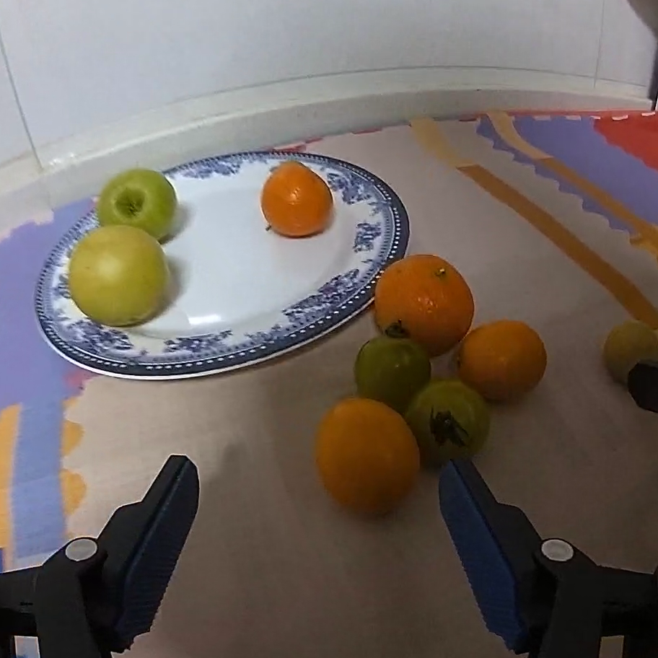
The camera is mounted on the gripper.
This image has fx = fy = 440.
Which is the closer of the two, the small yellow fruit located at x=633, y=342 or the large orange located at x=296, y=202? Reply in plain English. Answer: The small yellow fruit is closer to the camera.
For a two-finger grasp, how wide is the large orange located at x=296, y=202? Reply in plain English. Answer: Around 0.042 m, I'd say.
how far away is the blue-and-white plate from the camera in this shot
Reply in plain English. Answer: It's 0.217 m away.
